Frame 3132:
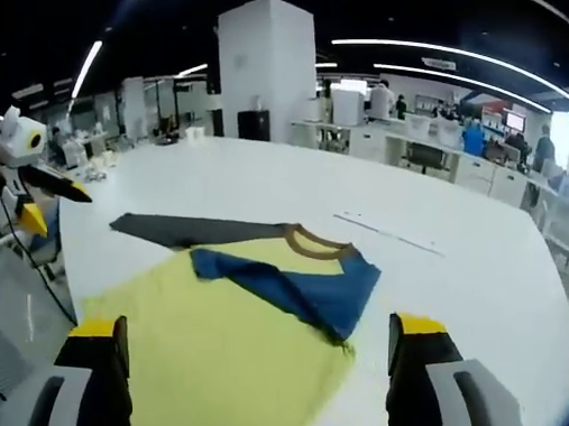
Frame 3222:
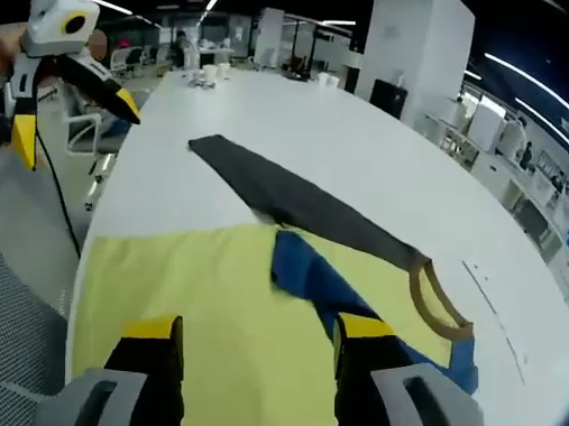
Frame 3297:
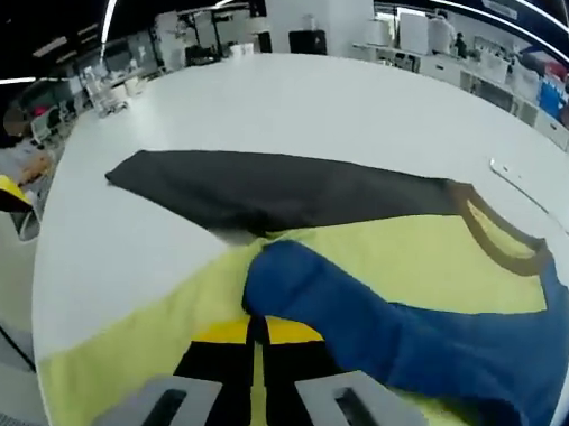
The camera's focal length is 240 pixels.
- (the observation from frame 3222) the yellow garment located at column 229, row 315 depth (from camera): 8 in.
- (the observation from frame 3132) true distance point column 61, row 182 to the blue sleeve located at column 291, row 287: 16 in.
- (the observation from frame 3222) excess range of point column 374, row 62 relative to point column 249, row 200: 86 in.
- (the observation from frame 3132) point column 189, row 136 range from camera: 62 in.
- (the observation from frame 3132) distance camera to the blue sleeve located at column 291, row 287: 14 in.
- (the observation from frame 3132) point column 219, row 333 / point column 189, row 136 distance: 63 in.
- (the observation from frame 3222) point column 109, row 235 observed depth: 9 in.
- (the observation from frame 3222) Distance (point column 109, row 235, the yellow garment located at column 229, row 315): 7 in.
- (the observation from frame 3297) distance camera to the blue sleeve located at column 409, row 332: 5 in.
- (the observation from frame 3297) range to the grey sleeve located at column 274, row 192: 9 in.
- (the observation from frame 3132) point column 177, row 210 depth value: 23 in.
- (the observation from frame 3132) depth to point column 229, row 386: 8 in.
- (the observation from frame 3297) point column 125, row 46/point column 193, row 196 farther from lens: Point column 125, row 46.
